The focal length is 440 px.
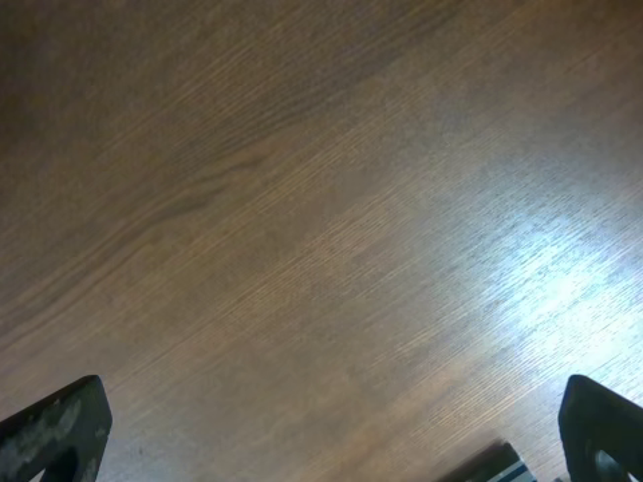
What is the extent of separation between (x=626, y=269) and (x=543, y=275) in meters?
0.07

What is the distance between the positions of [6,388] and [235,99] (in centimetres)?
28.7

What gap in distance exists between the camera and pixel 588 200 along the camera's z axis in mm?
330

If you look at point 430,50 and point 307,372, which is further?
point 307,372

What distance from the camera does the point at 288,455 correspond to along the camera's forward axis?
368 mm

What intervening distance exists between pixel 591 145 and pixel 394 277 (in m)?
0.18

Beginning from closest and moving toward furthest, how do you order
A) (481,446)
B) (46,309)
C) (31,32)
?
(31,32), (46,309), (481,446)

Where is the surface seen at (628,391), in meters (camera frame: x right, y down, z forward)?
(0.269, 0.132, 0.366)

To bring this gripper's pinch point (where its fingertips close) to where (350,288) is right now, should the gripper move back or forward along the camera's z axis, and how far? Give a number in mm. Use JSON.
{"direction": "forward", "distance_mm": 244}

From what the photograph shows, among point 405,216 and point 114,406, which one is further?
point 114,406

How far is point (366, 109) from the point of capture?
1.021ft

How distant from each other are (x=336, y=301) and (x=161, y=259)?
0.14 meters

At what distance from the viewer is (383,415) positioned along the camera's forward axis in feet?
1.19

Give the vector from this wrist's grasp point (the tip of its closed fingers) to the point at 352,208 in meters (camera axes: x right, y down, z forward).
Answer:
(0.020, -0.059, 0.231)

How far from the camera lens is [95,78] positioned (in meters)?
0.30

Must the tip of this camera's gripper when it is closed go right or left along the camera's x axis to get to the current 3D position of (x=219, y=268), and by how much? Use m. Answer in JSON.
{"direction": "left", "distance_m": 0.081}

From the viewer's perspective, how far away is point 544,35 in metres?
0.30

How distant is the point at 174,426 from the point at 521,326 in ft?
0.97

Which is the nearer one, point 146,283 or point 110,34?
point 110,34

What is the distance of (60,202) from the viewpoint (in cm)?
31.9

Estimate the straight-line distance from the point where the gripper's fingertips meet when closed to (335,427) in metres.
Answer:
0.30

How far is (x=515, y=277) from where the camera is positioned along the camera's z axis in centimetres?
34.1

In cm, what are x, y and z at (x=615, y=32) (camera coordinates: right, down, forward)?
(21.4, -15.2, 30.4)

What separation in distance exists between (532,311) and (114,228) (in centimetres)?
33.2

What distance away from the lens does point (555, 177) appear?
12.80 inches

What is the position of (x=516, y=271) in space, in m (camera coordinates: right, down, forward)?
(0.156, 0.024, 0.340)

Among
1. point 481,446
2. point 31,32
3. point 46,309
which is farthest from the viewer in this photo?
point 481,446
